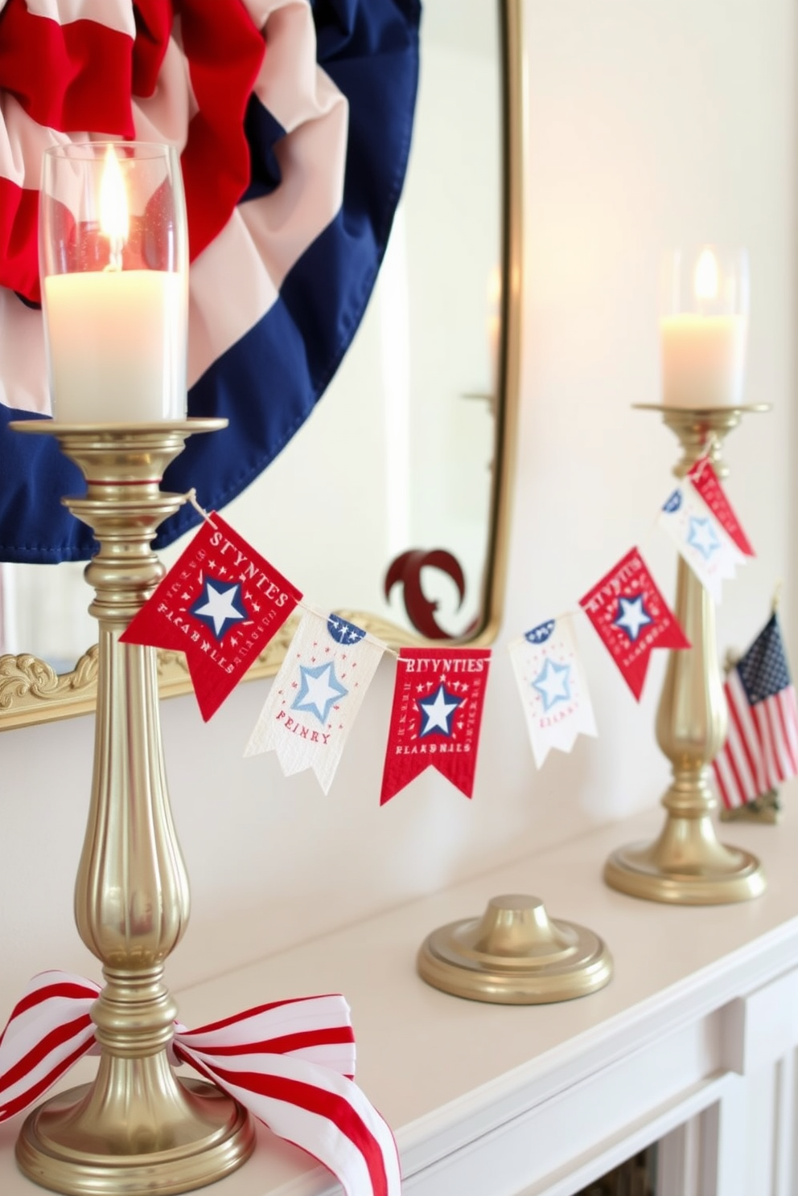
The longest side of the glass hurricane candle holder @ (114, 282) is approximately 146 millimetres.
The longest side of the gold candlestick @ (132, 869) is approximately 421 millimetres.
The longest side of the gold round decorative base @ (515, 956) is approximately 131 millimetres.
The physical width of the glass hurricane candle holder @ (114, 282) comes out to 75 millimetres.
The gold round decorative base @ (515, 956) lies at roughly 1395 millimetres from the camera.
